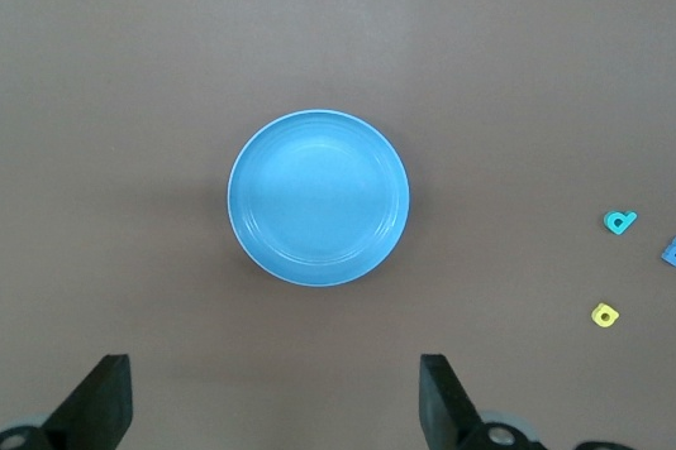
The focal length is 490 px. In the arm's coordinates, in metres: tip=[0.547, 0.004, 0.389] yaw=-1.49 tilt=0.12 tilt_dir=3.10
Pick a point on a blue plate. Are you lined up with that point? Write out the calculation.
Blue plate: pixel (319, 181)
Going straight down, the gripper lands at: (303, 164)
Error right in the picture ≈ 0.018 m
Error up in the picture ≈ -0.018 m
Picture right, in the arm's axes = (cos(yaw), sin(yaw)) = (cos(-1.49), sin(-1.49)) = (0.081, -0.997)
Picture up, in the arm's axes = (-sin(yaw), cos(yaw)) = (0.997, 0.081)
Move = error right × picture right + error up × picture up = 0.018 × (0.081, -0.997) + (-0.018) × (0.997, 0.081) = (-0.016, -0.019) m
New position = tip + move = (0.547, 0.004) + (-0.016, -0.019) = (0.531, -0.015) m
Length of the move = √((-0.016)² + (-0.019)²) = 0.025 m
Lined up (within 0.02 m)? 0.025 ≥ 0.02, so no
